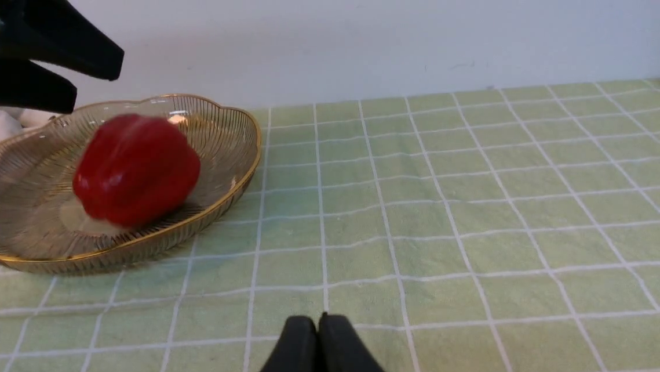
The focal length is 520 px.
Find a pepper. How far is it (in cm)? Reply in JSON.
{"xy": [135, 169], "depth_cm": 36.4}
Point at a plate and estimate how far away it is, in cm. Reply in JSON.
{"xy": [230, 145], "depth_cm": 46.5}
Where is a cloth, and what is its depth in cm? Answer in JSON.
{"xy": [440, 203], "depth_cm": 40.9}
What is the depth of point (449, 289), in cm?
33.2
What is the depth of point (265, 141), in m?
0.517
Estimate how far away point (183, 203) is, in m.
0.430
